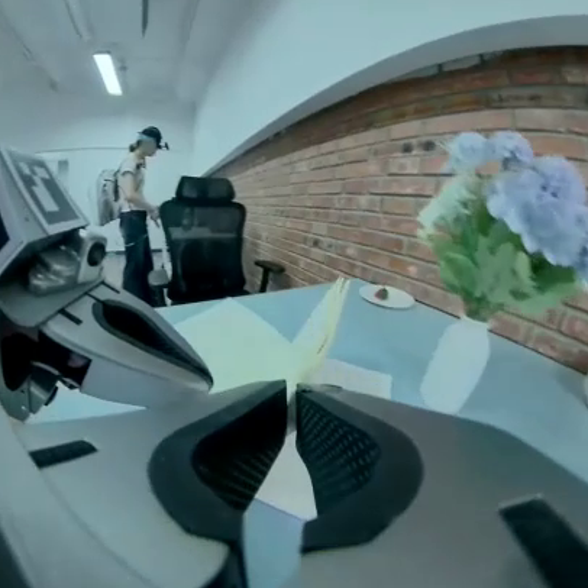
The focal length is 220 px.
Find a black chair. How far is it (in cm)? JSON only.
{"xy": [204, 248], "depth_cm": 118.8}
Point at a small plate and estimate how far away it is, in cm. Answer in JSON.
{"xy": [387, 294], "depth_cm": 55.2}
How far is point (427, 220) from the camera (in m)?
0.25
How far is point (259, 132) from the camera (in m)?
1.10
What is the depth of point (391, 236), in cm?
62.5
